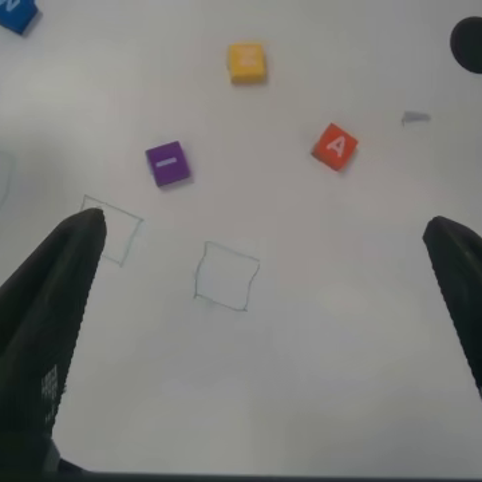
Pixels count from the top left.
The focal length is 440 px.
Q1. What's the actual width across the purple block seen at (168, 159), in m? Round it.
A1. 0.03

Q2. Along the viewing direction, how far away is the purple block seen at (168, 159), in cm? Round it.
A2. 37

